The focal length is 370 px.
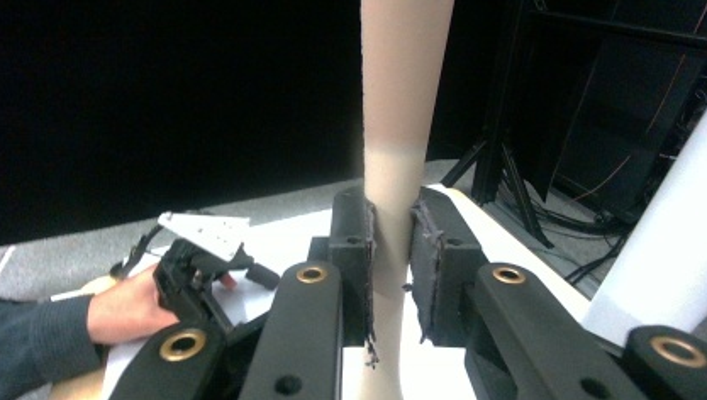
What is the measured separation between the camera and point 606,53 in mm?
1355

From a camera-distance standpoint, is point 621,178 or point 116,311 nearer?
point 116,311

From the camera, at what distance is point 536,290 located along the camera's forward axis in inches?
2.57

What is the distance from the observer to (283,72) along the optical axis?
1134 mm

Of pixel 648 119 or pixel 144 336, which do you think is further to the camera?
pixel 648 119

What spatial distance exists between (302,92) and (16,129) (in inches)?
31.38

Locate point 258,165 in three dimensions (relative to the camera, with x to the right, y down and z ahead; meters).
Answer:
(-0.330, -0.121, 1.283)

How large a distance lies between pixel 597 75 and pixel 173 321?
1.636 m

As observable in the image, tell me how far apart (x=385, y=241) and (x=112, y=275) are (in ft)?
1.625

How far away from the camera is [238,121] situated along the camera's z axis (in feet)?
3.846

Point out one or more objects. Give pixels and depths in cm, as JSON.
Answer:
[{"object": "shaft", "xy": [400, 126], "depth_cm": 7.8}]

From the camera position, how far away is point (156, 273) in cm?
35.1

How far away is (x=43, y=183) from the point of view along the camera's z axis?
110.1 centimetres

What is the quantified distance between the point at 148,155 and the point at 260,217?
46.6cm

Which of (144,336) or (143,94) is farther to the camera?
(143,94)

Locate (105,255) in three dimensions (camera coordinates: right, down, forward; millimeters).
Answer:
(-934, 208, 1377)

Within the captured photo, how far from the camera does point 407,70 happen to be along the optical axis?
0.233ft

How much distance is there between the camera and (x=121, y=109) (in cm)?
105.2
